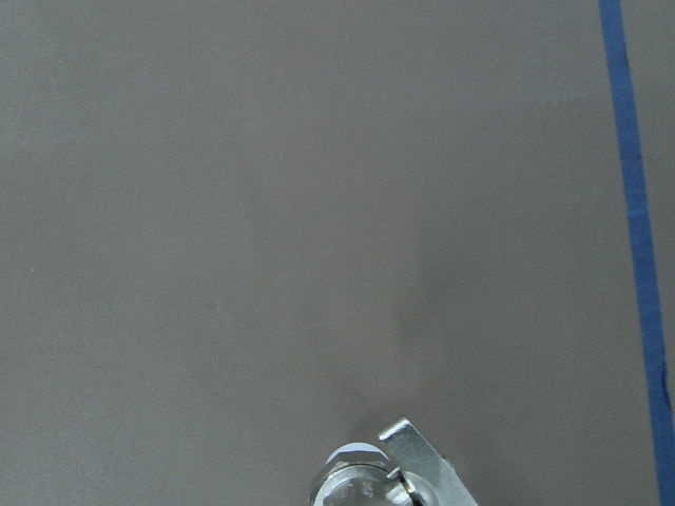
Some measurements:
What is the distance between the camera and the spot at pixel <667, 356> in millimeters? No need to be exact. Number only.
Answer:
227
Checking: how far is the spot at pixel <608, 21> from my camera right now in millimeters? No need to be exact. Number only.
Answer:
230
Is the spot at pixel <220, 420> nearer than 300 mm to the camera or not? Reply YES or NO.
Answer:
YES
